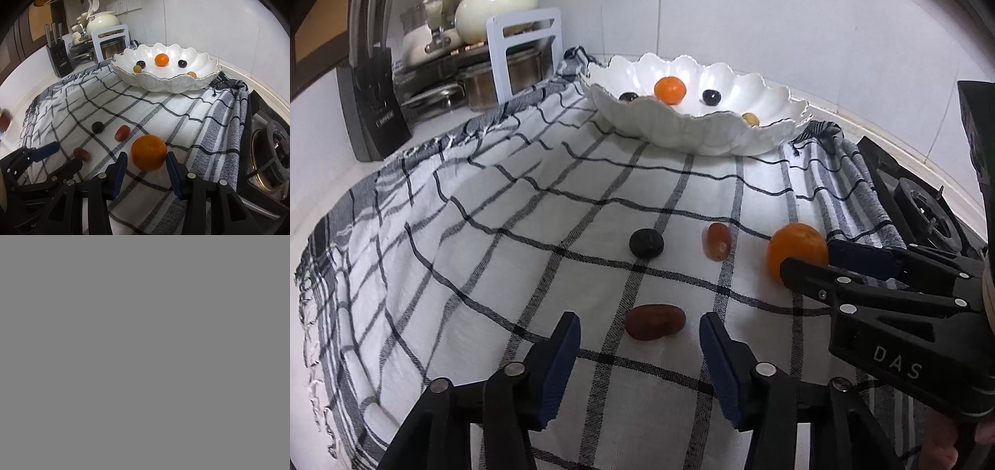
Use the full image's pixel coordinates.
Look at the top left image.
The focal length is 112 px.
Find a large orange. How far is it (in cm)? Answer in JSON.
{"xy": [148, 152], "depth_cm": 11.8}
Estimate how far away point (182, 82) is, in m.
0.164
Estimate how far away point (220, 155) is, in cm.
11.6
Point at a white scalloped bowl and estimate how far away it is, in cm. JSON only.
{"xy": [163, 85], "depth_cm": 17.9}
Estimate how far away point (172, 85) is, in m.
0.176
